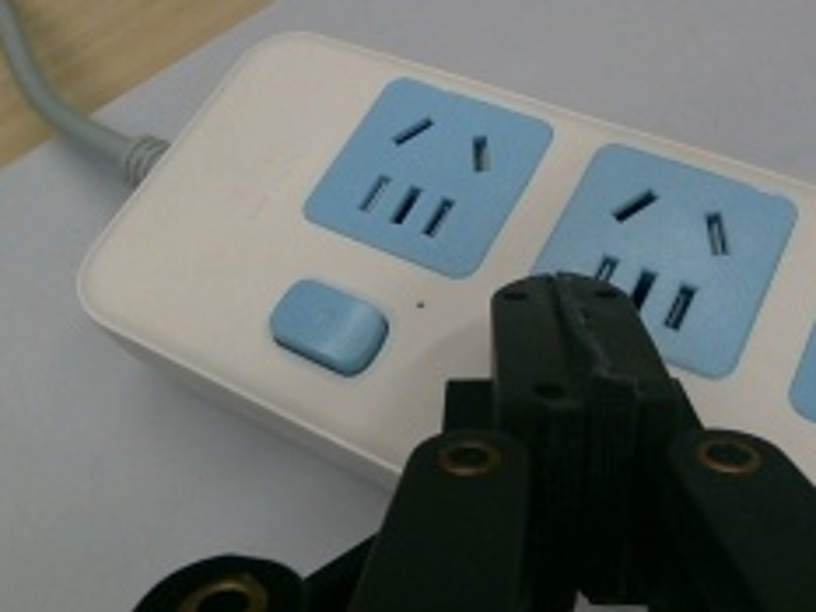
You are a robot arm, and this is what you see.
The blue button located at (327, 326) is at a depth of 118 millimeters.
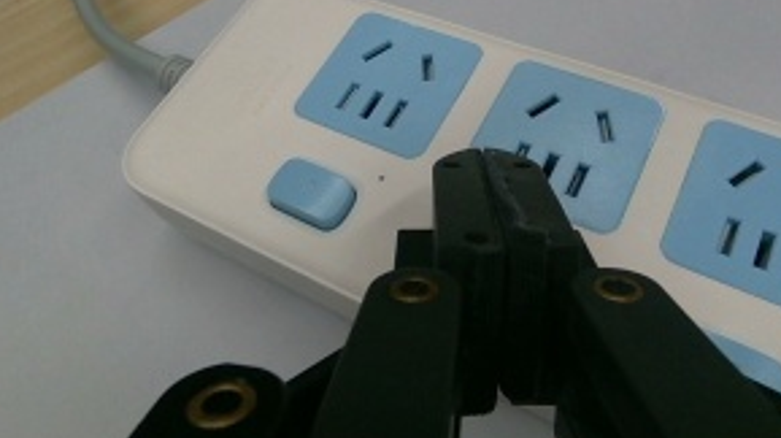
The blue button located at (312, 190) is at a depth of 121 millimeters.
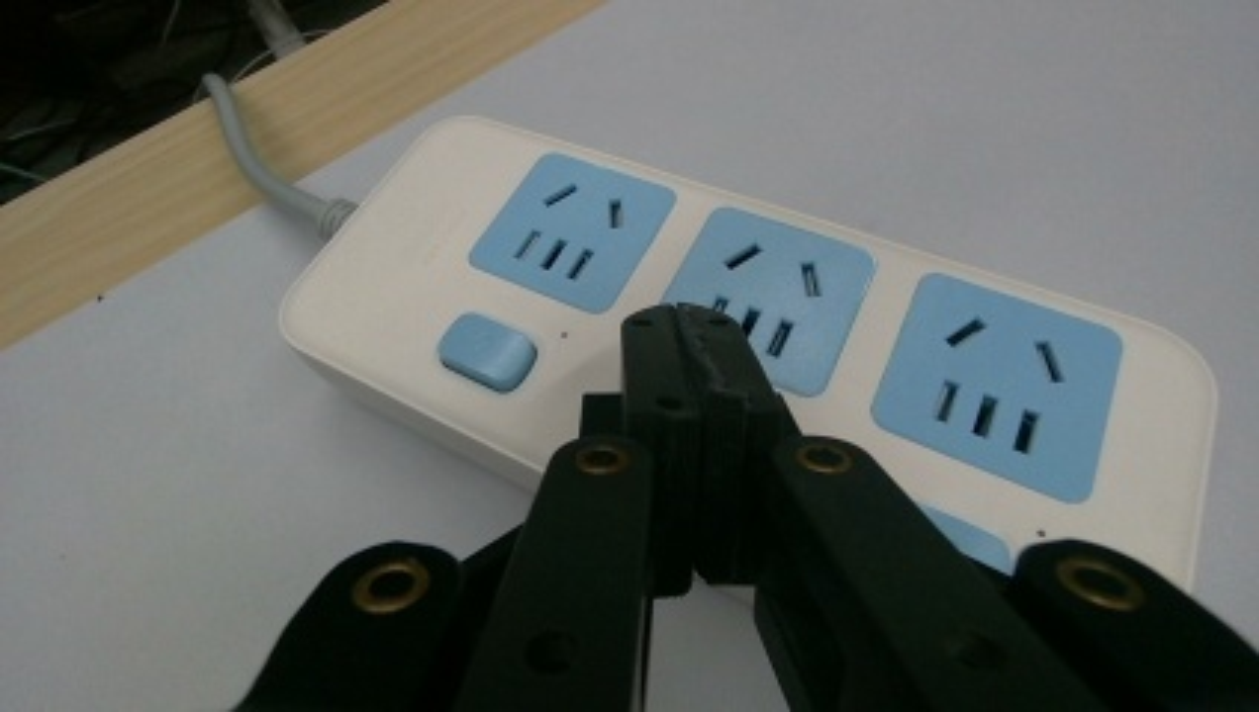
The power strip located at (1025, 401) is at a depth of 107 millimeters.
